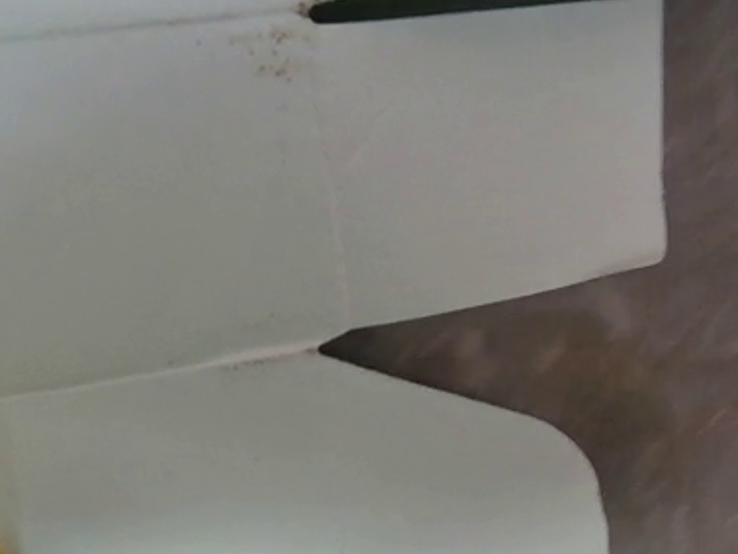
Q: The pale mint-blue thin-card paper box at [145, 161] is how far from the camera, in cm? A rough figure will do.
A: Close to 9 cm.
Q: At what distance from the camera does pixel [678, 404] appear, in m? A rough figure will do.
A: I'd estimate 0.11 m.
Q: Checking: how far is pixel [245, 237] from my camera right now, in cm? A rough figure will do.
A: Approximately 10 cm.
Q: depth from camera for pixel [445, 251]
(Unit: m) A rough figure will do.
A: Roughly 0.10 m from the viewpoint.
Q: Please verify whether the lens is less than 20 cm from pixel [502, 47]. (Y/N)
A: Y
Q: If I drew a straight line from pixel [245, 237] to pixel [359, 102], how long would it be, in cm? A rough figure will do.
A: Roughly 2 cm.
